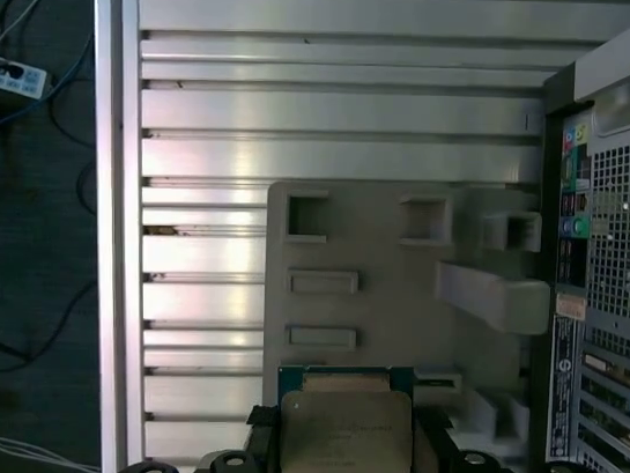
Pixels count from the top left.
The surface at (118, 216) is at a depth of 382 millimetres.
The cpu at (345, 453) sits 140 millimetres from the camera.
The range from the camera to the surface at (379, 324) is 379 millimetres.
